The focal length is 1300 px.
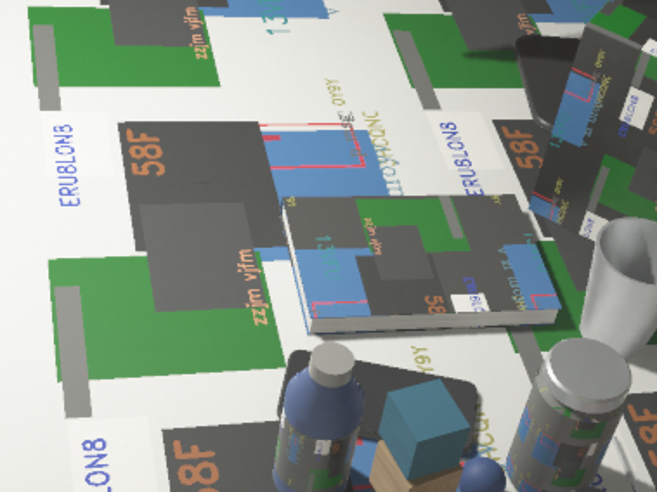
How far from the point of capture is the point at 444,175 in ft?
4.118

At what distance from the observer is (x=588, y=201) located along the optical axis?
1.191 m

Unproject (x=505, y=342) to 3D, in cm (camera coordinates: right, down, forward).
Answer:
(15.1, 8.2, 109.8)

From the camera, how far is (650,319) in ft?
3.484

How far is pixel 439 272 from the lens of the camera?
3.678 feet

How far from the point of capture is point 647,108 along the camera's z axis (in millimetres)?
1106

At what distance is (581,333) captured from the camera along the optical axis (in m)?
1.116

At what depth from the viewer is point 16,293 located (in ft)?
3.505

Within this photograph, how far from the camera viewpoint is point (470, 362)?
1.075 metres

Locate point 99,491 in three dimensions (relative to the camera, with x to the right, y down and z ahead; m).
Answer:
(-0.164, 0.176, 0.935)

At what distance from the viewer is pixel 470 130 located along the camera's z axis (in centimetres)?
131.5
